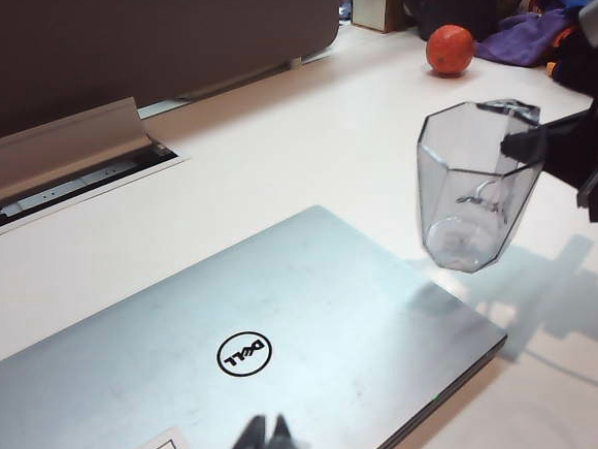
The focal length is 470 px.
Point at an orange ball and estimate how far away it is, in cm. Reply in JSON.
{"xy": [450, 49], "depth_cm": 75.1}
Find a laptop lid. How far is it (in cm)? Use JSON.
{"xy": [287, 327], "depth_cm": 35.9}
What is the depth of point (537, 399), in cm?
32.7
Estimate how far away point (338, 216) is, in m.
0.501
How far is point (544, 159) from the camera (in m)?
0.313
